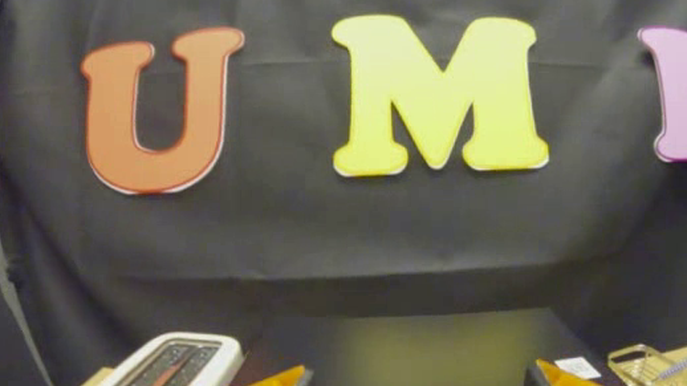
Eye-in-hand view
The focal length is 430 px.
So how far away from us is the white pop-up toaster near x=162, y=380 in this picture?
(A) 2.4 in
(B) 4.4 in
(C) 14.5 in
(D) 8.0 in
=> C
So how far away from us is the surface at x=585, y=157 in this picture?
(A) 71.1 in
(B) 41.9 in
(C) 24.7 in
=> C
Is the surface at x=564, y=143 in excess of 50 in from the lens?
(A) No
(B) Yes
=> A
